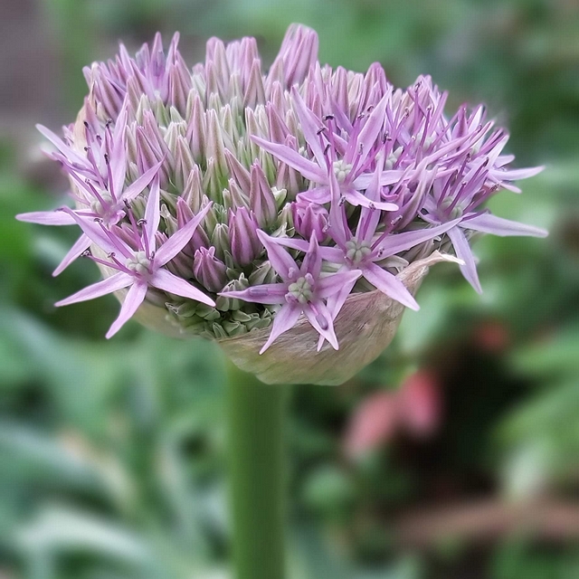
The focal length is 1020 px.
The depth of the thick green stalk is 6.9 inches.
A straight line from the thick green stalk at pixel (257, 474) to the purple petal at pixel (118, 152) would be 2.5 inches long.
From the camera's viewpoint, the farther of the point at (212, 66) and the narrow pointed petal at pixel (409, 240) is the point at (212, 66).
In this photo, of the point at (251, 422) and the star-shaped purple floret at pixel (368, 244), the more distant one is the point at (251, 422).
